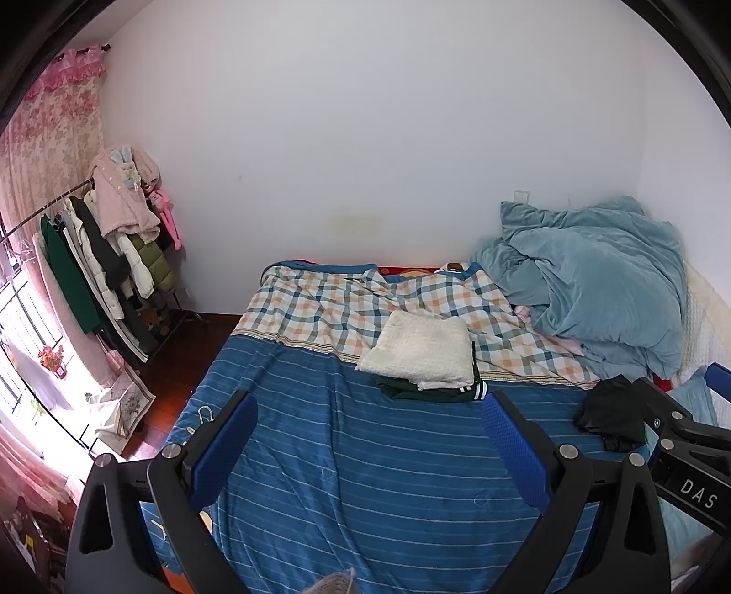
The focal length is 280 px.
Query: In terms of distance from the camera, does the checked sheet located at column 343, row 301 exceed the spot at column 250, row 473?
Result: yes
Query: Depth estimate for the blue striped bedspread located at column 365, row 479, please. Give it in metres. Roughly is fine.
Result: 0.61 metres
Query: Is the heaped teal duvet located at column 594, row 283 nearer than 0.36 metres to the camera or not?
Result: no
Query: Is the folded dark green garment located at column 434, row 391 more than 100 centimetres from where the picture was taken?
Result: no
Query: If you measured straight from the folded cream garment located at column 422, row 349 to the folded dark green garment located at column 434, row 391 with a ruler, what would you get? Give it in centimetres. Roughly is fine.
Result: 13 centimetres
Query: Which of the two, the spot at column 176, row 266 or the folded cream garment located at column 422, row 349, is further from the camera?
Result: the spot at column 176, row 266
